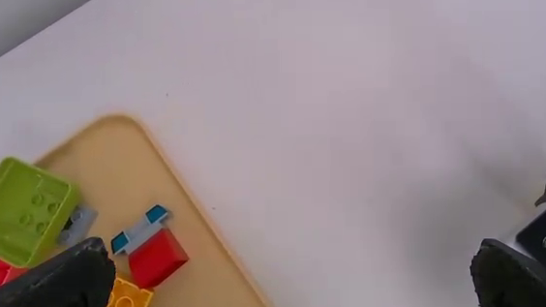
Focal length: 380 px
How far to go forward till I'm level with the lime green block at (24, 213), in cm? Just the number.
16.4
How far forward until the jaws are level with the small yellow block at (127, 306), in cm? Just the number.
11.3
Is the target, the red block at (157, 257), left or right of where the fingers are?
left
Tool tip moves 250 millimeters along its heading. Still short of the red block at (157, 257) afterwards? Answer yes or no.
no
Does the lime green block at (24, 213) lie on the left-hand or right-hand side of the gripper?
left
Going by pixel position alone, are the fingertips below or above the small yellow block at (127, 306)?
above
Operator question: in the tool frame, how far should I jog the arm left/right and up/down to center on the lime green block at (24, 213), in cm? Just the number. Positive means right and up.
-20.9, -12.2
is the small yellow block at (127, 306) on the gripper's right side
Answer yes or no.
no
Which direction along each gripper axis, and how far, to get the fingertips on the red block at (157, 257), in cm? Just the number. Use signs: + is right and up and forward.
-9.8, -13.8, 13.5
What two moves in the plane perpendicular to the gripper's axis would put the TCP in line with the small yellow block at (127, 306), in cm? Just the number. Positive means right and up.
-11.6, -16.3
